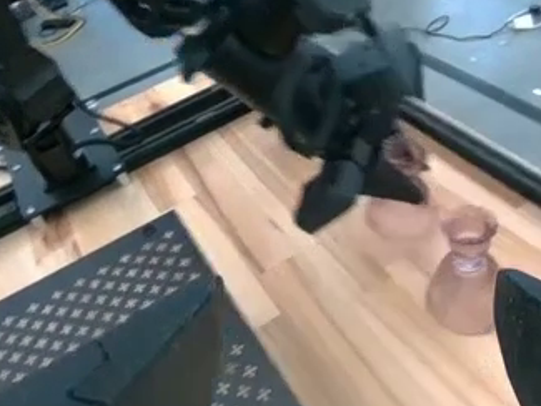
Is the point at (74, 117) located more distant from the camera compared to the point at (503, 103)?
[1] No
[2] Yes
1

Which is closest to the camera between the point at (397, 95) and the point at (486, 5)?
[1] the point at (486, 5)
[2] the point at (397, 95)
2

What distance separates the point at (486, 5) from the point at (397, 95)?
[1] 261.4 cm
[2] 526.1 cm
1

